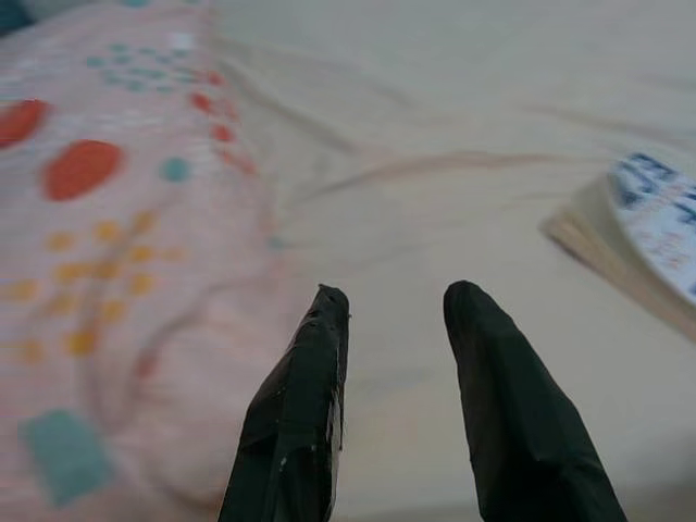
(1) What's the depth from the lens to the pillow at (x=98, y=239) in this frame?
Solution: 279mm
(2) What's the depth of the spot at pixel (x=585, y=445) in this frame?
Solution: 63mm
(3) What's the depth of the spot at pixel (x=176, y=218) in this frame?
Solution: 302mm
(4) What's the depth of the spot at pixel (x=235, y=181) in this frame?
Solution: 367mm
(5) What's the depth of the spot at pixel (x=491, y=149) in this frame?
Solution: 495mm
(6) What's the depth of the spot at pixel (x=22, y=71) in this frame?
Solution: 421mm
